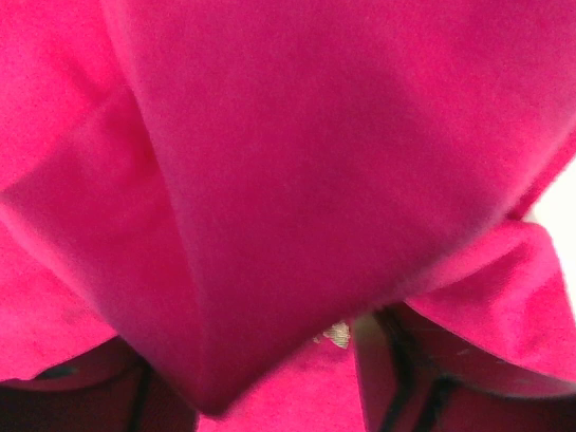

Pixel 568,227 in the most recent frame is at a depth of 5.3 inches.
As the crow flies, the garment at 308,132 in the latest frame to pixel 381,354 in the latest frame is 2.2 inches.
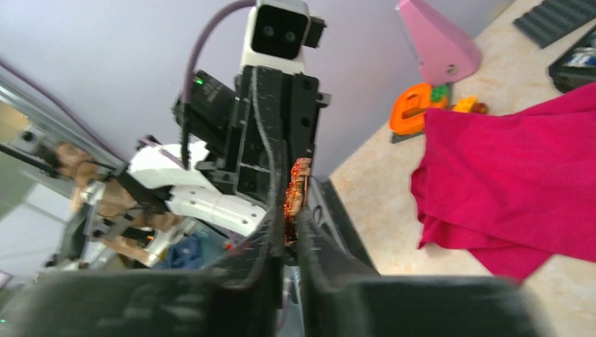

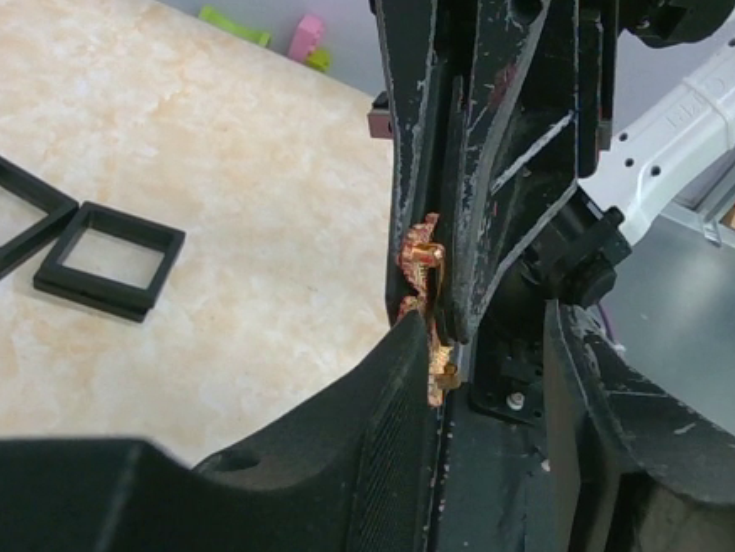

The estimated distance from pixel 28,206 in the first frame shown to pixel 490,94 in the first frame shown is 4.7 inches.
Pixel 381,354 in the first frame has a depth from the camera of 4.1 inches.
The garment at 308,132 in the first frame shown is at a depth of 4.4 inches.
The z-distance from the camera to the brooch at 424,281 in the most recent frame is 6.5 inches.
